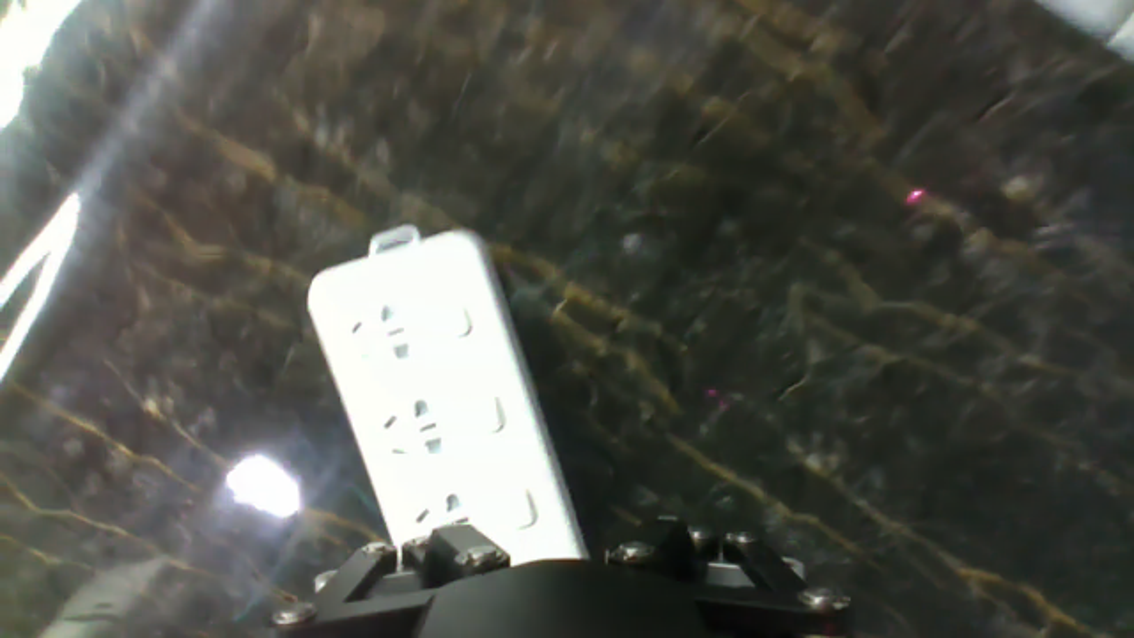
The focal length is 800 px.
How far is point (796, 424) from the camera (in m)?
0.352
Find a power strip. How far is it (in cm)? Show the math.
Location: (408, 307)
Endpoints: (357, 437), (528, 380)
Span in the image = sqrt((528 - 357)^2 + (437 - 380)^2) = 180 px
Real span ≈ 7.5 cm
Distance = focal length * real span / span in the image = 800 * 7.5 / 180 = 33.3 cm
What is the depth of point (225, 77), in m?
0.351
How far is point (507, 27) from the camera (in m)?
0.344
